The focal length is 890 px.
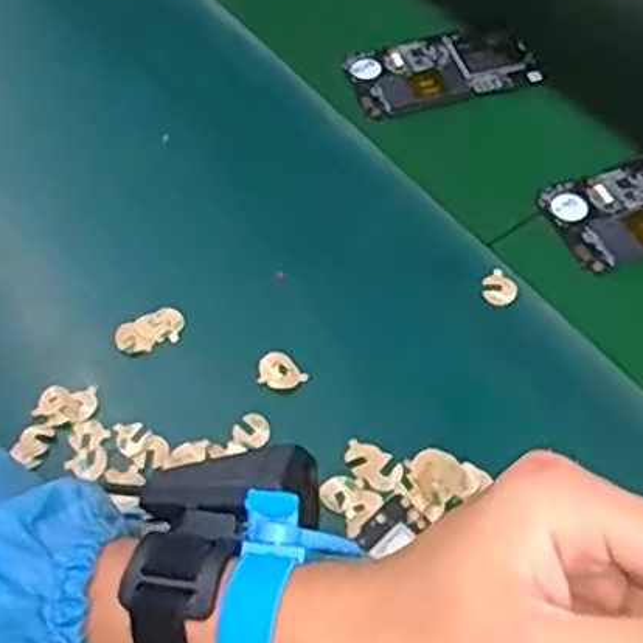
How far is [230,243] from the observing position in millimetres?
513

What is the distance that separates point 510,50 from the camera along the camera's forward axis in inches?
24.09

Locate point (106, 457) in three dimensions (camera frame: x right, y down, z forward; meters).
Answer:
(-0.105, 0.065, 0.443)

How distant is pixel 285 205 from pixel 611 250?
0.612ft

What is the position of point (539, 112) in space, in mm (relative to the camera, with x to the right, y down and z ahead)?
(146, -140, 589)

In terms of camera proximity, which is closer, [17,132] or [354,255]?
[354,255]

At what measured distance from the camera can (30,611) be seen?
31.8 cm

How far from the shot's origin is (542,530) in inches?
10.92

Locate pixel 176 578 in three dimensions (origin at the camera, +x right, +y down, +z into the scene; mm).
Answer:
(-51, 88, 320)

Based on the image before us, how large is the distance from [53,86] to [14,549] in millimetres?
365

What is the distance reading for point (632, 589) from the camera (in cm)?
30.7

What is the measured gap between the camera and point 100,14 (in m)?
0.612

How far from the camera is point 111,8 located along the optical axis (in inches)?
24.08

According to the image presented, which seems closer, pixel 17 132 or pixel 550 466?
pixel 550 466

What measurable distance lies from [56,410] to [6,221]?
0.142 meters

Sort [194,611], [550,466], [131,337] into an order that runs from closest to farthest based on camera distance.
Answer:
[550,466]
[194,611]
[131,337]

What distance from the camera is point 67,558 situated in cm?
33.2

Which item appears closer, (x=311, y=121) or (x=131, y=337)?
(x=131, y=337)

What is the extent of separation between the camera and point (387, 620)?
0.938 ft

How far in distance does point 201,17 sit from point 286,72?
3.26 inches

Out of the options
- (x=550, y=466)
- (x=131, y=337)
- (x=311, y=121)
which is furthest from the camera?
(x=311, y=121)

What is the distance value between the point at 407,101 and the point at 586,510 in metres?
0.358

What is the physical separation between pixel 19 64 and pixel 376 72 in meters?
0.253
